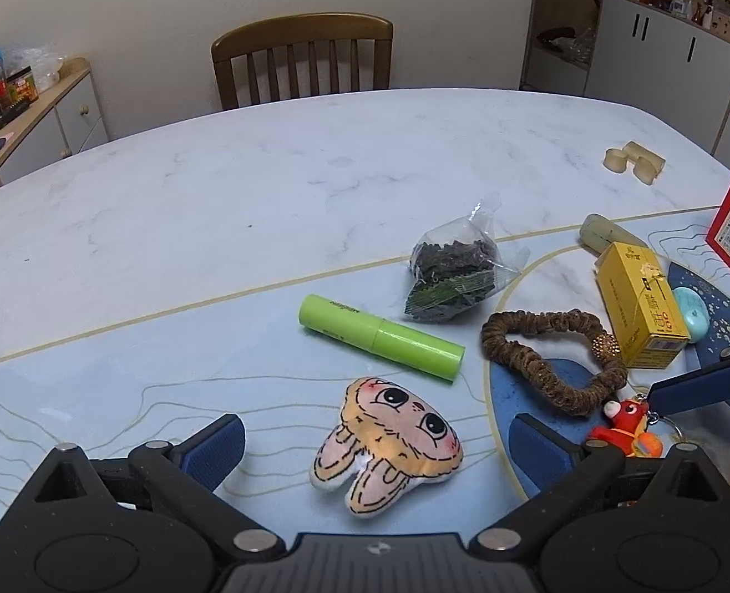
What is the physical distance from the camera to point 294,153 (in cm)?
34.5

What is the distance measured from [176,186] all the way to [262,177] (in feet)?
0.248

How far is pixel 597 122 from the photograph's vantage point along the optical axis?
1.461 feet

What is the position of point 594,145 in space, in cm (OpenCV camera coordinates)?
(25.2, -17.1, 38.9)

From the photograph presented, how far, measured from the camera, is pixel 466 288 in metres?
0.190

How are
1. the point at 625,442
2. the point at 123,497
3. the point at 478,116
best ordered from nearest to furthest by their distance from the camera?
the point at 123,497 < the point at 625,442 < the point at 478,116

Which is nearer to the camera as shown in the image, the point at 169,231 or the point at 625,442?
the point at 625,442

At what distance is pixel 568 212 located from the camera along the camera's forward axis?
29.0cm

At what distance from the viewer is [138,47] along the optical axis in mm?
786

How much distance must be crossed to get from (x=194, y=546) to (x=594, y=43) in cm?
286.0

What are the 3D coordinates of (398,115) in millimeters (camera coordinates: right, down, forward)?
(33, -190, 408)

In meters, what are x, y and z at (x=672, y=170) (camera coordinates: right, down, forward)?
(0.355, -0.153, 0.372)

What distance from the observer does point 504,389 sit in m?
0.185

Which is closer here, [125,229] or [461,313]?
[461,313]

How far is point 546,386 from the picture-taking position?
0.548 feet

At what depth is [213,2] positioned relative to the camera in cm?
78.2

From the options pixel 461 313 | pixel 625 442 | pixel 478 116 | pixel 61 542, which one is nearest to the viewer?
pixel 61 542

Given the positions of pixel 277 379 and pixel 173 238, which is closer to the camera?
pixel 277 379

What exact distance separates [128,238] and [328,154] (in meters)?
0.178

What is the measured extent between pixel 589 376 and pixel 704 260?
0.194 metres

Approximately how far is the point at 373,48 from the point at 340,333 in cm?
100.3

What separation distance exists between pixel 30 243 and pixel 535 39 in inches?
127.77

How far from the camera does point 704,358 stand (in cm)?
19.2
